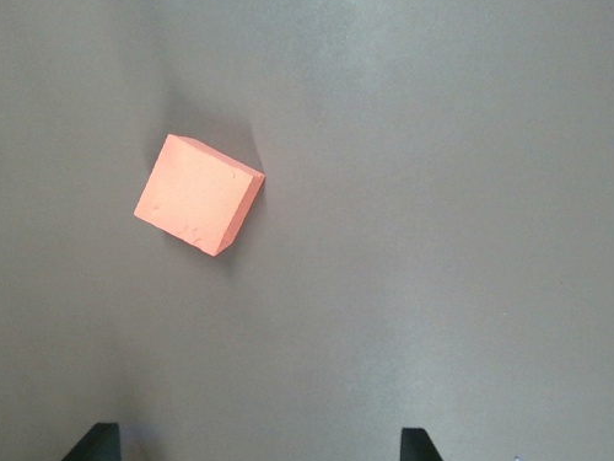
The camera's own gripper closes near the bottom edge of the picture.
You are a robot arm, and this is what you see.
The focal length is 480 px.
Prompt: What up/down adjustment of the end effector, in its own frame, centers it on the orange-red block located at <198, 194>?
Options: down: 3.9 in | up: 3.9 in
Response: up: 3.9 in

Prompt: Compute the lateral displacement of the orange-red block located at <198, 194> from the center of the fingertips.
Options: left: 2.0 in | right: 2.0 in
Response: left: 2.0 in

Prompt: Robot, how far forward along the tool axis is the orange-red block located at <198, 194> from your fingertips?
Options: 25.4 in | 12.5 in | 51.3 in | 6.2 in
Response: 6.2 in

